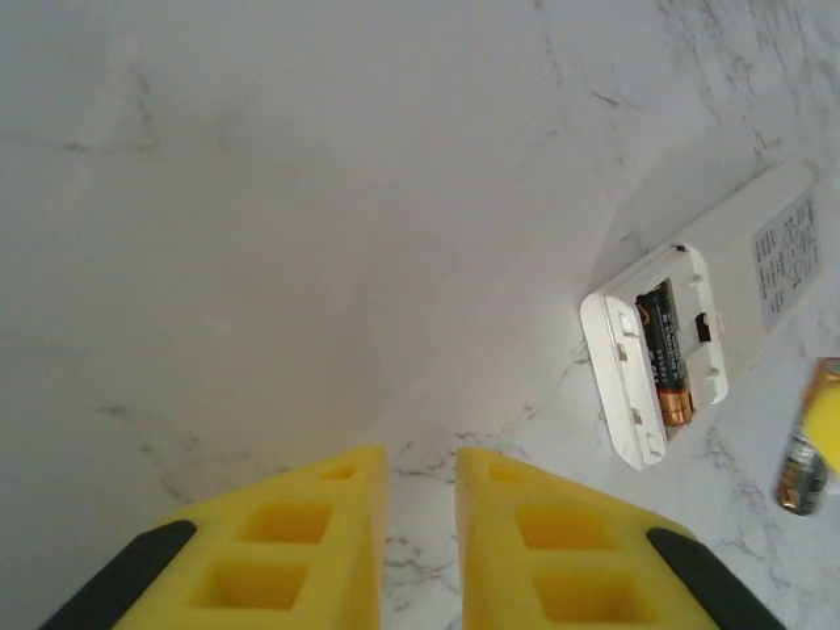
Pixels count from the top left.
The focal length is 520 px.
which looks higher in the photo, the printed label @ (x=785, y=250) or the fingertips the printed label @ (x=785, y=250)
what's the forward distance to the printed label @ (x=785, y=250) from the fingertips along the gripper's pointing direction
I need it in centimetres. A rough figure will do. 10 cm
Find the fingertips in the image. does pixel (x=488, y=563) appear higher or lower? lower
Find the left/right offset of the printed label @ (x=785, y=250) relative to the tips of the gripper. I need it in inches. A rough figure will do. right: 5 in
